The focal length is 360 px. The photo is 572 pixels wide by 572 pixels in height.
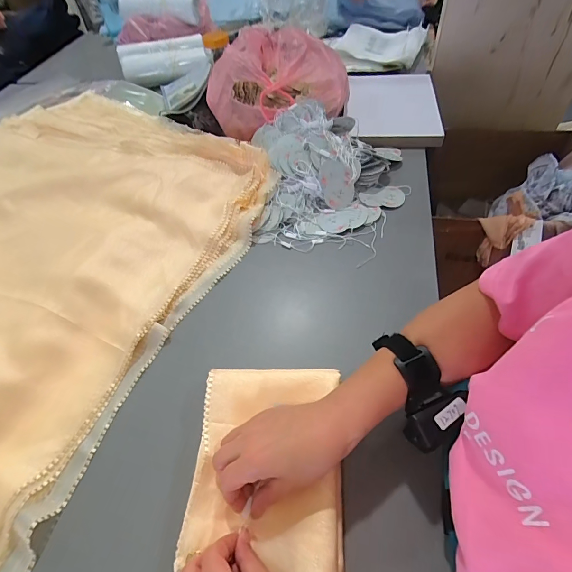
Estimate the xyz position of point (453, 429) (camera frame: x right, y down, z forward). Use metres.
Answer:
(0.151, 0.130, 0.324)

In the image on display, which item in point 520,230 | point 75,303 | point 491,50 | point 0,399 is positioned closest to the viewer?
point 0,399

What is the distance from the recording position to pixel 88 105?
819mm

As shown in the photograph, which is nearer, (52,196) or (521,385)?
(521,385)

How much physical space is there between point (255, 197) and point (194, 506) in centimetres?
45.5

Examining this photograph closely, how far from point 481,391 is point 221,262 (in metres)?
0.408

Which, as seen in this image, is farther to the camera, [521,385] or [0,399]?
[0,399]

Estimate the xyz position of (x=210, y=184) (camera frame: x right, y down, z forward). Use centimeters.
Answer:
(-13.5, -18.3, 64.5)

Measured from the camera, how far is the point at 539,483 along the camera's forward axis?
0.216m

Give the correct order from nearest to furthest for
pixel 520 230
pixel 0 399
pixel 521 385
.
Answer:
1. pixel 521 385
2. pixel 0 399
3. pixel 520 230

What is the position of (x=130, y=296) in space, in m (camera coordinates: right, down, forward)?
(-0.220, 0.015, 0.507)

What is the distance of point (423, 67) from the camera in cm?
97.9

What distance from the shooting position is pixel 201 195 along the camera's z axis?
630mm

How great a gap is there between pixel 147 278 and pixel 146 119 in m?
0.440

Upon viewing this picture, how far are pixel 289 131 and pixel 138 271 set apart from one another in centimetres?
35.8

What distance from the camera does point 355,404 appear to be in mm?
334

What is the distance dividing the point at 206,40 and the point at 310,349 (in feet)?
2.652

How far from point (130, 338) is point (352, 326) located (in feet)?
2.103

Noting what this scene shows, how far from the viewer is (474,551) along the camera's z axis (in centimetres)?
25.2

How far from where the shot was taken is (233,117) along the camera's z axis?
689 millimetres

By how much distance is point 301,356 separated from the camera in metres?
0.991

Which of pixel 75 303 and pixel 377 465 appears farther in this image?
pixel 75 303

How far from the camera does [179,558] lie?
0.328 metres
